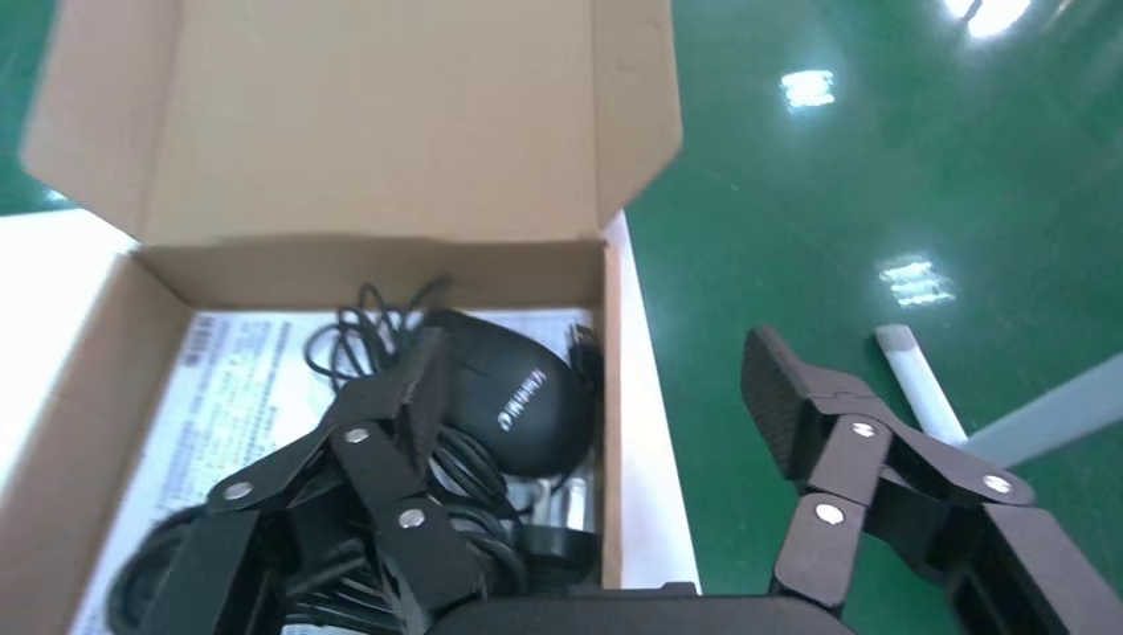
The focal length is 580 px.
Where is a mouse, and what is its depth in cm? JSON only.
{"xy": [521, 400], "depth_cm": 23.9}
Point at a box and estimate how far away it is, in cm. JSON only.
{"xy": [321, 146], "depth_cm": 28.2}
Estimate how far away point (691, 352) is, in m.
1.005
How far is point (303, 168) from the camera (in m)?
0.279
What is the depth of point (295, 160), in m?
0.281
